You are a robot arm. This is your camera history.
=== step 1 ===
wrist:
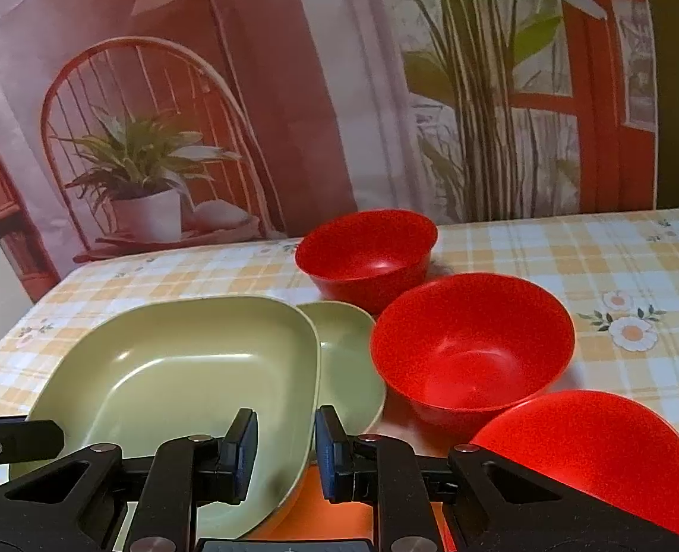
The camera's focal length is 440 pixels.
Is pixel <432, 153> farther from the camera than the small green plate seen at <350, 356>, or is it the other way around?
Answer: pixel <432, 153>
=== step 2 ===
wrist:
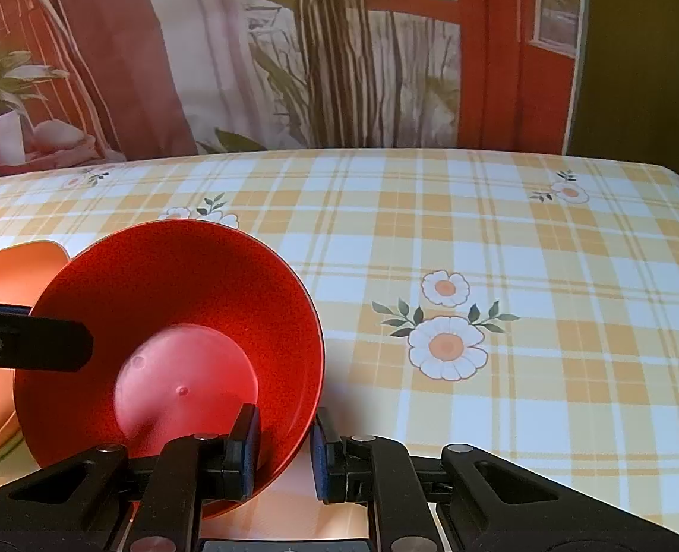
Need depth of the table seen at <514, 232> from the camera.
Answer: 27.4 centimeters
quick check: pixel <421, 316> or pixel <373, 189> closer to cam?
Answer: pixel <421, 316>
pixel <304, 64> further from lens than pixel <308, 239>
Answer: yep
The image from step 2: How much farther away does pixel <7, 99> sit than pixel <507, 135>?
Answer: 5.9 centimeters
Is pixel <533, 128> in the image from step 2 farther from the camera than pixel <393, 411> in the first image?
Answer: yep
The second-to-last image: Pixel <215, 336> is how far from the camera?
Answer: 21.4 centimeters
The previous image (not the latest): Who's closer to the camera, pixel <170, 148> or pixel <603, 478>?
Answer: pixel <603, 478>
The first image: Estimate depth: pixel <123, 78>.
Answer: 54.2 centimeters
